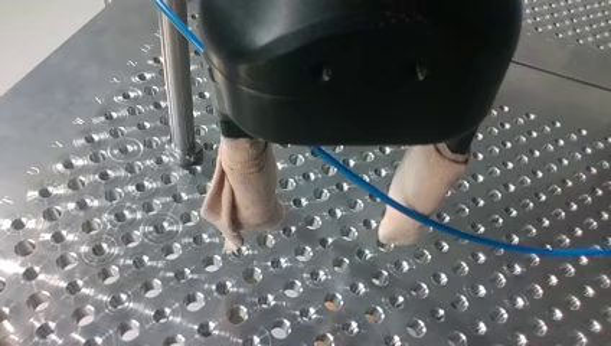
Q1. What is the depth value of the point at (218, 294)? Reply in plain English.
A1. Approximately 20.0 centimetres.

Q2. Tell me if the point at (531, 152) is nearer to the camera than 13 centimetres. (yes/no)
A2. No

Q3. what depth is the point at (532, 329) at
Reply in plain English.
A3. I'd estimate 21.5 centimetres.

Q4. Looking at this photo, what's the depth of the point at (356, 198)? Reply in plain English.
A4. Roughly 24.8 centimetres.

